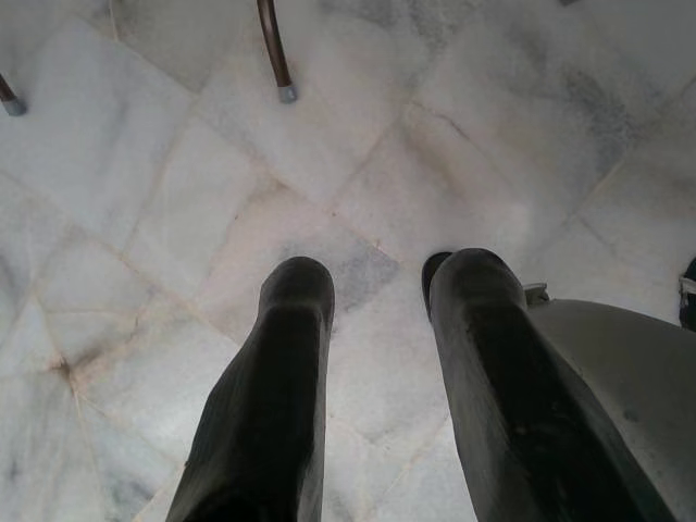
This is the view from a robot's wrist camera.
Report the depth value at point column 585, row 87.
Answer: Around 58.7 centimeters
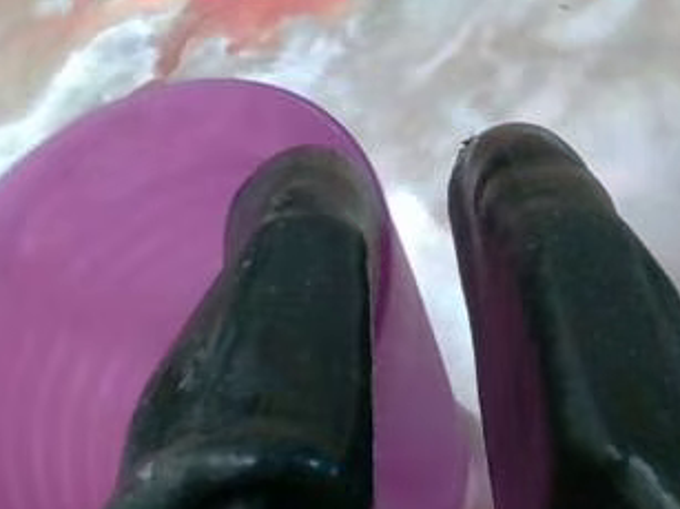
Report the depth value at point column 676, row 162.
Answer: Around 20.1 centimeters
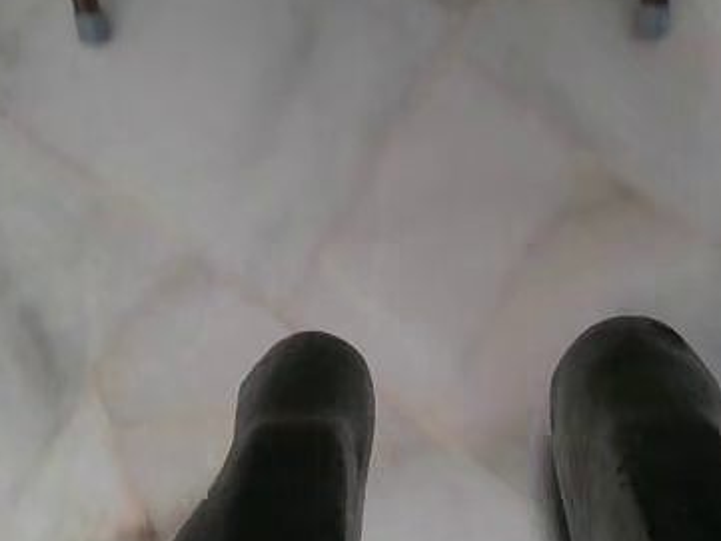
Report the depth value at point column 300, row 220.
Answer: Around 66.0 centimeters
